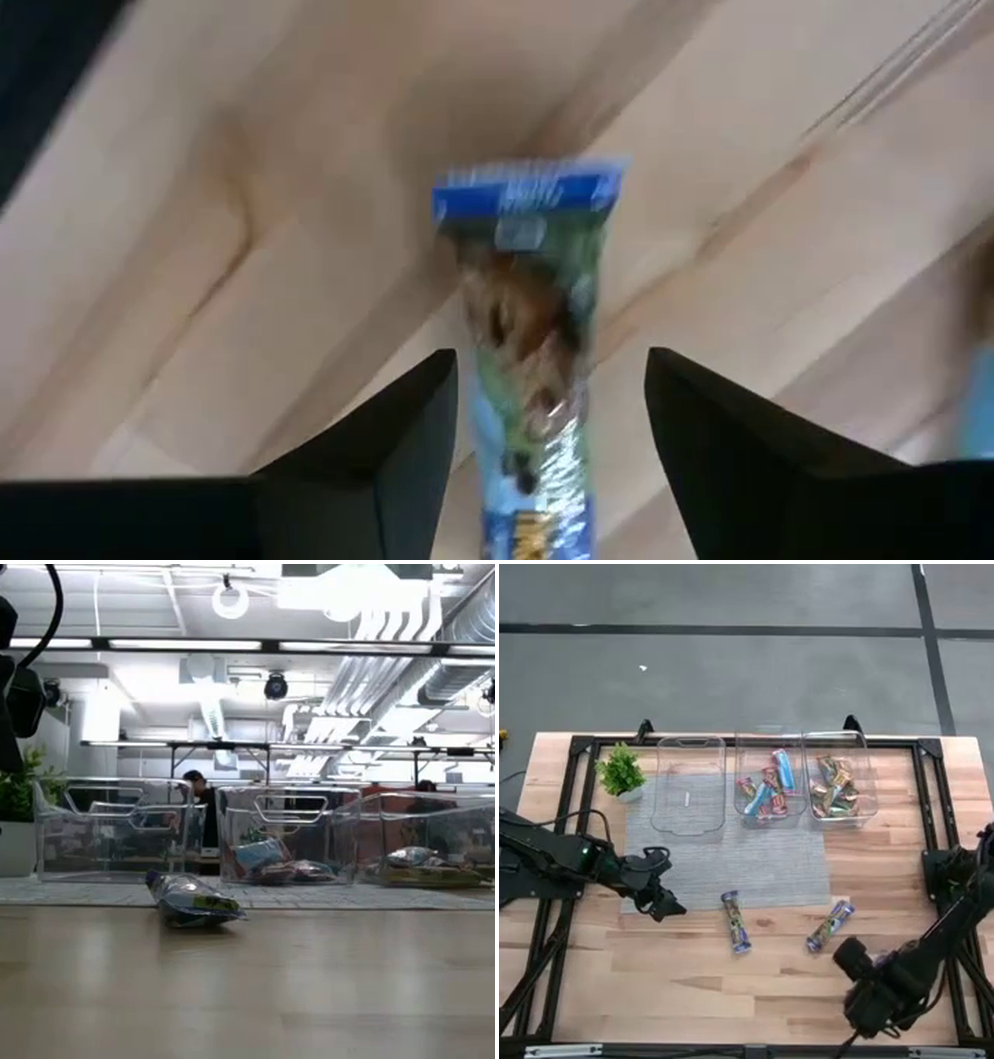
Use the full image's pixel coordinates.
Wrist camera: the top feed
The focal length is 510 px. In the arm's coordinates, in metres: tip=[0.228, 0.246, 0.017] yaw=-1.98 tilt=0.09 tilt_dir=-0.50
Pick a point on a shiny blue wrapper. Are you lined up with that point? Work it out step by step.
Shiny blue wrapper: pixel (527, 280)
Spot straight below the gripper: (545, 344)
Offset right in the image ≈ -0.005 m
Offset up in the image ≈ 0.015 m
Image right, in the arm's axes = (cos(yaw), sin(yaw)) = (cos(-1.98), sin(-1.98)) = (-0.398, -0.917)
Image up, in the arm's axes = (-sin(yaw), cos(yaw)) = (0.917, -0.398)
Move = offset right × image right + offset up × image up = -0.005 × (-0.398, -0.917) + 0.015 × (0.917, -0.398) = (0.016, -0.001) m
Goal = tip + move = (0.228, 0.246) + (0.016, -0.001) = (0.244, 0.245) m
Distance to move = √(0.016² + (-0.001)²) = 0.016 m
Lined up (within 0.02 m)? 0.016 < 0.02, so yes
